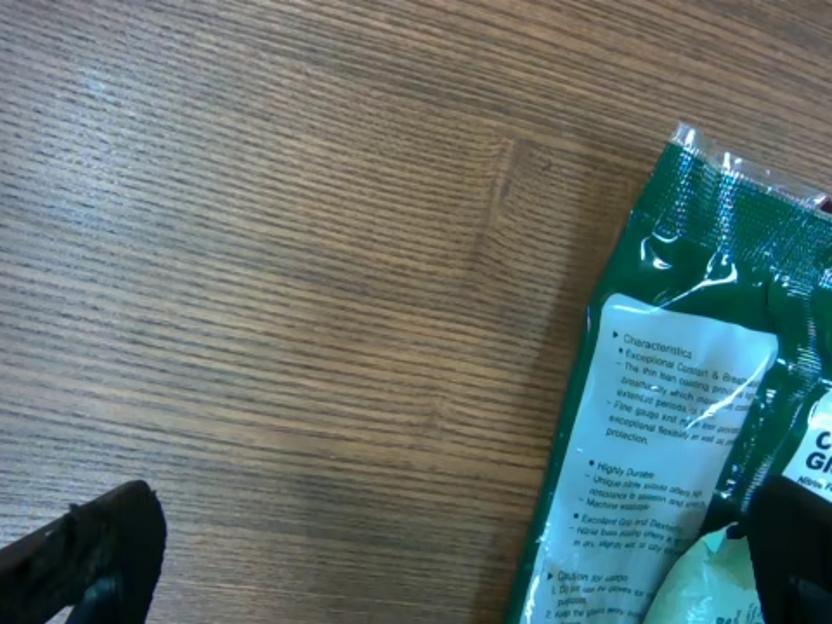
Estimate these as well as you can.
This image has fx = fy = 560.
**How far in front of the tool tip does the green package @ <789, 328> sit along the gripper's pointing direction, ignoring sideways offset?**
6.9cm

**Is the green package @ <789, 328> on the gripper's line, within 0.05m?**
no

